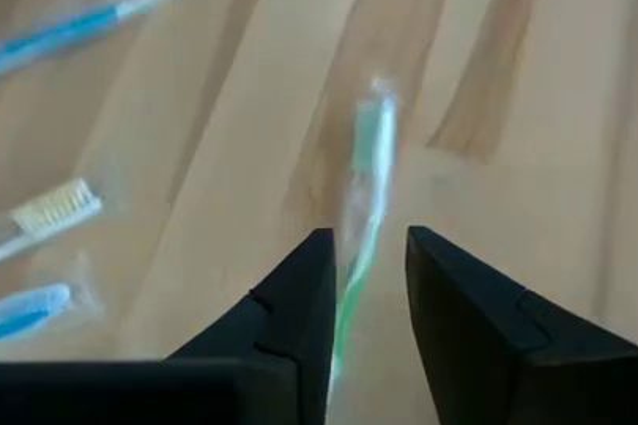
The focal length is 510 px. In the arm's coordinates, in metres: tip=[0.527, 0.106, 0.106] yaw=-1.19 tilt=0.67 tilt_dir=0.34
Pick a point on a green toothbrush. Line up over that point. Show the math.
Green toothbrush: at (363, 210)
Spot straight below the gripper: (348, 292)
Offset right in the image ≈ 0.006 m
Offset up in the image ≈ 0.034 m
Image right, in the arm's axes = (cos(yaw), sin(yaw)) = (cos(-1.19), sin(-1.19)) = (0.372, -0.928)
Image up, in the arm's axes = (-sin(yaw), cos(yaw)) = (0.928, 0.372)
Move = offset right × image right + offset up × image up = 0.006 × (0.372, -0.928) + 0.034 × (0.928, 0.372) = (0.034, 0.007) m
Target = tip + move = (0.527, 0.106) + (0.034, 0.007) = (0.561, 0.113) m
Distance to move = √(0.034² + 0.007²) = 0.035 m
Lined up to begin with (within 0.02 m)? 0.035 ≥ 0.02, so no
